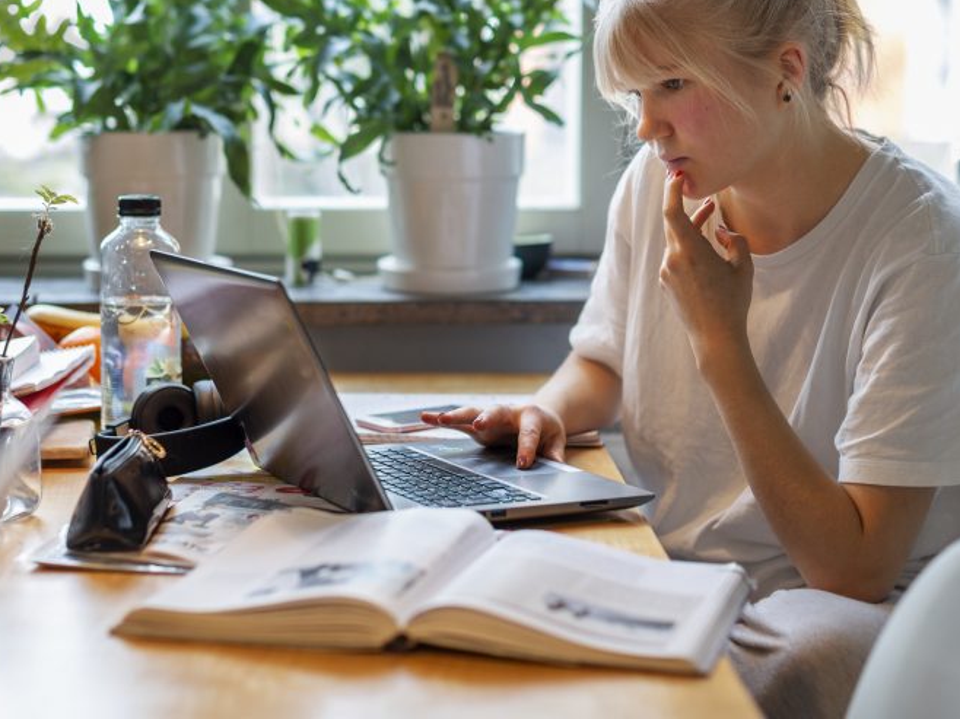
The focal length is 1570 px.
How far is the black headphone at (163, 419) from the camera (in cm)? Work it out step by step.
Opposite edges: (97, 459), (240, 418)
Real size across the view ≈ 14.6 cm
Size in pixels = √((240 - 97)² + (459 - 418)²) = 149 px
Distance from the camera = focal length × real size / size in pixels = 1570 × 14.6 / 149 = 153.8 cm
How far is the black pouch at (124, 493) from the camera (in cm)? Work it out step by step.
Opposite edges: (139, 431), (85, 554)
Real size across the view ≈ 10.5 cm
Size in pixels = √((139 - 85)² + (554 - 431)²) = 134 px
Distance from the camera = focal length × real size / size in pixels = 1570 × 10.5 / 134 = 123.0 cm
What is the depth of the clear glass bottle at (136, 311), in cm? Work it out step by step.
Opposite edges: (125, 195), (128, 419)
Real size across the view ≈ 23.7 cm
Size in pixels = √((128 - 125)² + (419 - 195)²) = 224 px
Distance from the camera = focal length × real size / size in pixels = 1570 × 23.7 / 224 = 166.1 cm
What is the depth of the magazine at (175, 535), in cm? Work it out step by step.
Opposite edges: (28, 561), (337, 510)
Real size across the view ≈ 25.7 cm
Size in pixels = √((337 - 28)² + (561 - 510)²) = 313 px
Distance from the camera = focal length × real size / size in pixels = 1570 × 25.7 / 313 = 128.9 cm
